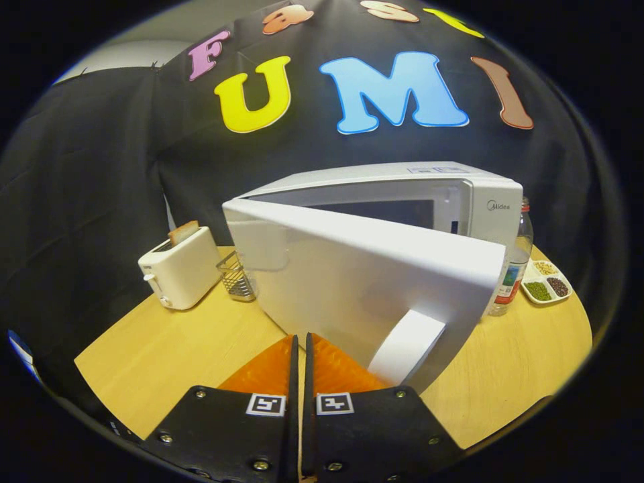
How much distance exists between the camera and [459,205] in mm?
210

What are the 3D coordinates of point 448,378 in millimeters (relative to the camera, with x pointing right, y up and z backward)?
(168, -195, -192)

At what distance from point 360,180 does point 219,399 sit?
252mm

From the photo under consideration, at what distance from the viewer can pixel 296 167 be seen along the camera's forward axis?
0.61 metres

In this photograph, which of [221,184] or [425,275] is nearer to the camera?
[425,275]

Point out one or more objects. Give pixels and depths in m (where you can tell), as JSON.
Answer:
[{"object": "clear bottle", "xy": [515, 268]}, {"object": "white toaster", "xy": [180, 270], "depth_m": 0.414}, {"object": "white microwave", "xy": [406, 201], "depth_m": 0.235}, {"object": "light wooden table", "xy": [165, 349], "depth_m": 0.302}, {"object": "small wire basket", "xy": [236, 275]}]

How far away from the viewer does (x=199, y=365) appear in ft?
0.88

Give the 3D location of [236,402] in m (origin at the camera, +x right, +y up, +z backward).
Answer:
(-0.031, -0.070, -0.057)

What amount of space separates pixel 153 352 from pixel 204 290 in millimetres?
230

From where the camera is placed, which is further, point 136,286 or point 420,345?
point 136,286

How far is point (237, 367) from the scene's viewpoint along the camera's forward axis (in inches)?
10.50

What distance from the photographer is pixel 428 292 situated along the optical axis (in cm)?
9.5

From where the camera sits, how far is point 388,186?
232 millimetres

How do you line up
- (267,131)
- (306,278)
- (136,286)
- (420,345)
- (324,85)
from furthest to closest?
(136,286) → (267,131) → (324,85) → (306,278) → (420,345)

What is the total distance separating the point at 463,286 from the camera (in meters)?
0.08

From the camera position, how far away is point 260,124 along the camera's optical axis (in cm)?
57.5

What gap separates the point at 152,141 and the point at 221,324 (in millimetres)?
952

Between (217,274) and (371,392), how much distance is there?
56.9 centimetres
